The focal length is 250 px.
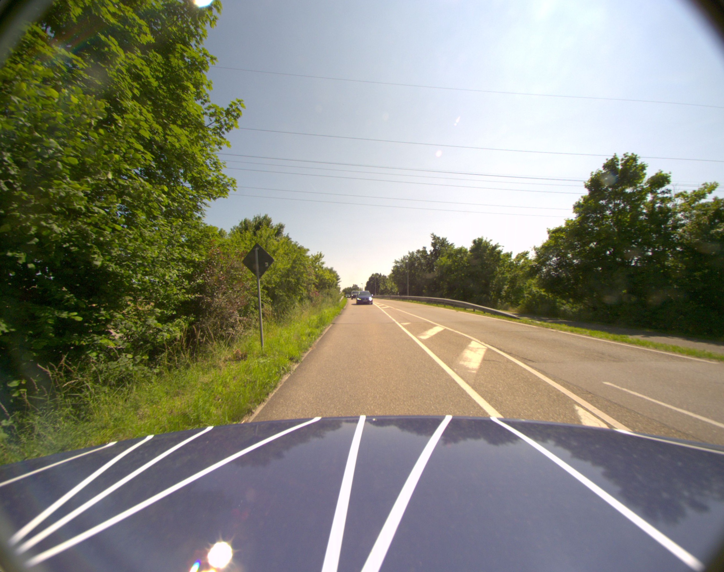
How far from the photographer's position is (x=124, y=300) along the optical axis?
13.4 ft

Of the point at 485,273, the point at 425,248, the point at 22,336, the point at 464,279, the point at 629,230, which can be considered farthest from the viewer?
the point at 425,248

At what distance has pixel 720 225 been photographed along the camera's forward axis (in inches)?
414

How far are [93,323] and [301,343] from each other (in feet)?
14.6

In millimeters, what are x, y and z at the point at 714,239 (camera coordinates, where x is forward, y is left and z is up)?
(9158, -12638, 1784)

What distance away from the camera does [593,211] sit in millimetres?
14416

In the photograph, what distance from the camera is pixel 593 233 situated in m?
14.2

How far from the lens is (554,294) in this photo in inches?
727

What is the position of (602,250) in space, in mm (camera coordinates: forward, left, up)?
(13692, -12876, 2088)

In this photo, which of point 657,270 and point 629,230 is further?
point 629,230

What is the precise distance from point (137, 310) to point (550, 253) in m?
23.2

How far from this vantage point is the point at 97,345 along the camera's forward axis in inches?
148

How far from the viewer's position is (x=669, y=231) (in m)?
11.9

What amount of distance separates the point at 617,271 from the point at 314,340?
663 inches

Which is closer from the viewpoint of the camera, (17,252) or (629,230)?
(17,252)

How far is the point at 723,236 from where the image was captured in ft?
29.5

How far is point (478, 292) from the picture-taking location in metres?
27.4

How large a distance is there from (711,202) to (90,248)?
20.6m

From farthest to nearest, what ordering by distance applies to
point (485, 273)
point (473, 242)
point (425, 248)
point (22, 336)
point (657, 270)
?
1. point (425, 248)
2. point (473, 242)
3. point (485, 273)
4. point (657, 270)
5. point (22, 336)

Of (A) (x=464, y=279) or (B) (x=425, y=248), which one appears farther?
(B) (x=425, y=248)

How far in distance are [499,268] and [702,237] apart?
14909mm

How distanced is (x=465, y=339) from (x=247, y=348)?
6.44 metres

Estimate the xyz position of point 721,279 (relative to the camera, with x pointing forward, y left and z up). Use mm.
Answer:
(10281, -14466, 369)
